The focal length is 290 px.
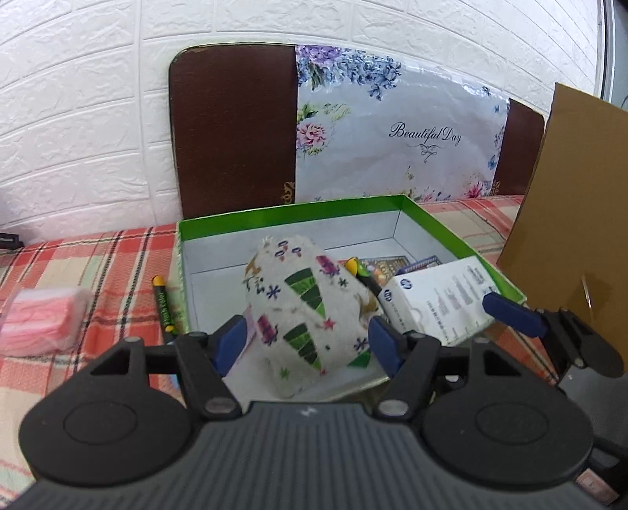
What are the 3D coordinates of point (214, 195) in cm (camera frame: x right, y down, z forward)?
(-13.2, -8.5, 40.5)

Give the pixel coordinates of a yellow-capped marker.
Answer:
[362,276]

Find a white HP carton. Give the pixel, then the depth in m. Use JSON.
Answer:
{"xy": [439, 297], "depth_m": 0.217}

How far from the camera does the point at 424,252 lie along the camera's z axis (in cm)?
34.2

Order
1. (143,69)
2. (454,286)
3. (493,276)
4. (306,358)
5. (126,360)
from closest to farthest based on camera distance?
1. (126,360)
2. (306,358)
3. (454,286)
4. (493,276)
5. (143,69)

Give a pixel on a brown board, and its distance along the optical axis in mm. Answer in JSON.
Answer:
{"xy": [232, 130], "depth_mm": 359}

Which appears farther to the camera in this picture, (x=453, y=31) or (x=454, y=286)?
(x=453, y=31)

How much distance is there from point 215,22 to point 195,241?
28.8 centimetres

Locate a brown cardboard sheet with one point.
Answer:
(568, 219)

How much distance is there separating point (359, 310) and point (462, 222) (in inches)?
13.80

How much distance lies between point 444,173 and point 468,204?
0.268 feet

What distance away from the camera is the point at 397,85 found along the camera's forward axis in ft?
1.25

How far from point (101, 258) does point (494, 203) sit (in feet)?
2.40

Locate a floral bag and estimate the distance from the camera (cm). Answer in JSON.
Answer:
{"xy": [397, 130], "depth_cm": 42.7}

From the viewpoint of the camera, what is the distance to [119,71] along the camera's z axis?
269mm

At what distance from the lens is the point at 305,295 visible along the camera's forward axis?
215mm

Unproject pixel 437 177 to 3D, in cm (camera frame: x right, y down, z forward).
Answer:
(25.1, -14.6, 50.9)

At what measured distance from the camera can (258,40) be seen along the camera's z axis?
0.31 meters

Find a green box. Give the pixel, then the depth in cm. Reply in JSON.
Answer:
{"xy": [298, 214], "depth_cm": 31.6}

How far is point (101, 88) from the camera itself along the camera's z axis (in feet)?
0.89

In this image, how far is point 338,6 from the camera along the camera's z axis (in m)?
0.31

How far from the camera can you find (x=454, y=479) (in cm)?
3.6

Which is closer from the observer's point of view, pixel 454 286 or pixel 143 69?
pixel 454 286
